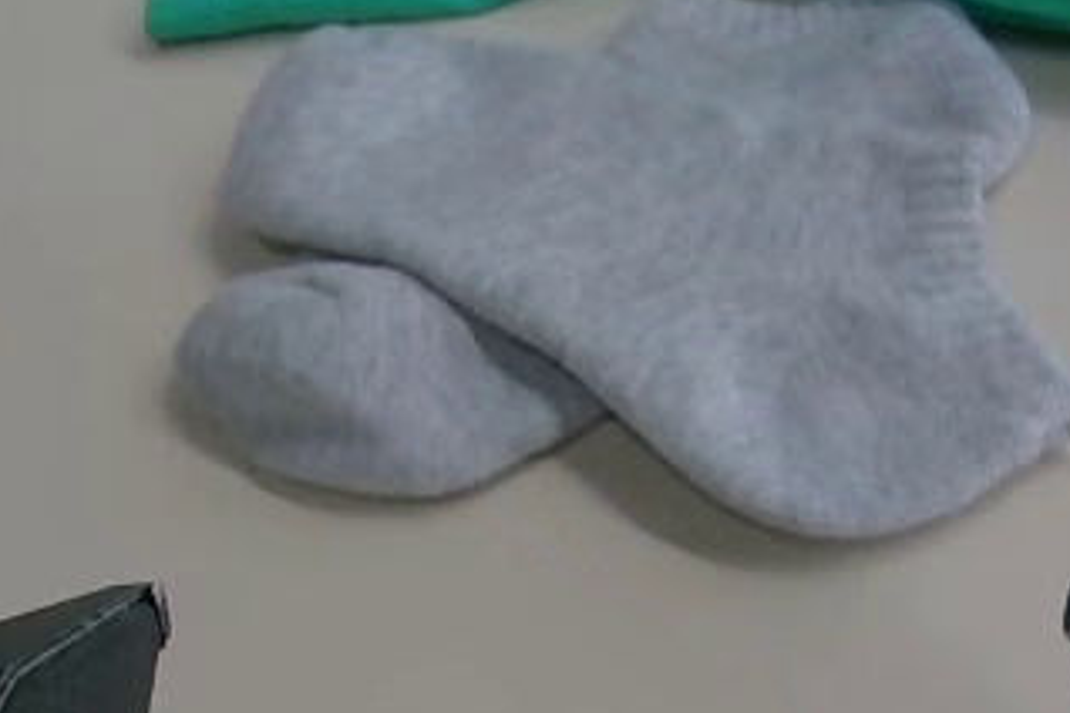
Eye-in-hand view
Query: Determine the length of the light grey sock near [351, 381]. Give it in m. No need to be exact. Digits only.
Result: 0.06
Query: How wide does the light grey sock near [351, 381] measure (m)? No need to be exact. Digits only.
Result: 0.04
